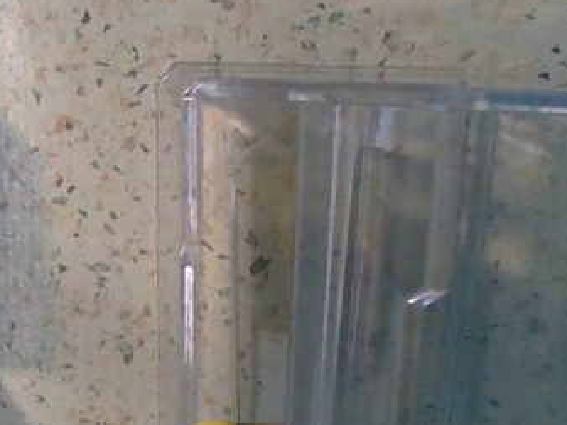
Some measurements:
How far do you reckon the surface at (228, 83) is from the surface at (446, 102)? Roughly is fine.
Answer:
0.04m
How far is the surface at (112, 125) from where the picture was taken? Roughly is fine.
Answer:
0.14m
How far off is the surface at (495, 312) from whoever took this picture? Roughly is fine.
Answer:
0.14m
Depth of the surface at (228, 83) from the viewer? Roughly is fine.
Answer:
0.13m
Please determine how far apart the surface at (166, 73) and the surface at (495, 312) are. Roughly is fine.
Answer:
0.08m
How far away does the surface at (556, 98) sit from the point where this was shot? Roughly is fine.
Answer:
0.13m
